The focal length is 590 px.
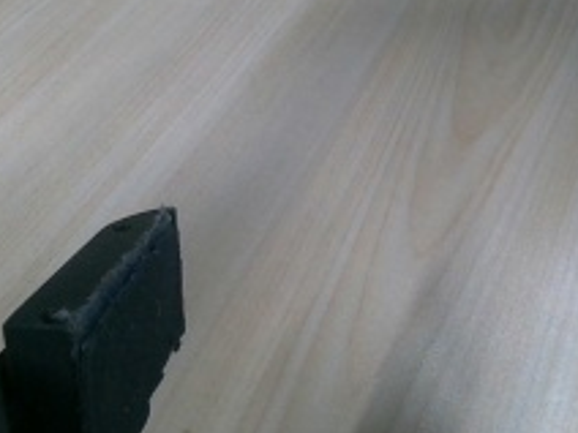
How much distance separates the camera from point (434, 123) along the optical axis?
180mm

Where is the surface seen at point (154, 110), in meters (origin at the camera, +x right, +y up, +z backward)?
(-0.039, 0.031, -0.176)

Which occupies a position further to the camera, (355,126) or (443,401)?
(355,126)

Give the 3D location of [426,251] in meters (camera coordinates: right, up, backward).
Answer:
(0.038, -0.010, -0.158)

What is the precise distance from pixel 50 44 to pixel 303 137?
0.083 metres

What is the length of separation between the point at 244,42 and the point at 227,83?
0.018 meters

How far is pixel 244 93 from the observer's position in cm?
18.1

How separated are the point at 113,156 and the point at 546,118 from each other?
0.438ft

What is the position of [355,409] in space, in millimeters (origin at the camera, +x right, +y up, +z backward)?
(16, -45, -137)

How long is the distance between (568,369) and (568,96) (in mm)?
94

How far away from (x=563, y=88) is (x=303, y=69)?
88 millimetres

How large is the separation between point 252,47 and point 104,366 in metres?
0.140

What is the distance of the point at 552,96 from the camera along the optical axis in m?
0.189

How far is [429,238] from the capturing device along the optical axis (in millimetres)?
160

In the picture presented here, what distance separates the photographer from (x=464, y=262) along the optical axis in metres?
0.157

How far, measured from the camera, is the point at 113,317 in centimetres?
7.4

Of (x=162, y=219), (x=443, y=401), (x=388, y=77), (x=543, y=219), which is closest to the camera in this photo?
(x=162, y=219)

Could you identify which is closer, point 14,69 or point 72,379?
point 72,379

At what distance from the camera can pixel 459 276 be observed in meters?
0.155

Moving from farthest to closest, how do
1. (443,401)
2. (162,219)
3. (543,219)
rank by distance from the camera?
(543,219), (443,401), (162,219)

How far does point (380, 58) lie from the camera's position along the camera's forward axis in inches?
7.58

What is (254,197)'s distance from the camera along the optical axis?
6.43 inches

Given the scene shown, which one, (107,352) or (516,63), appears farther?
(516,63)
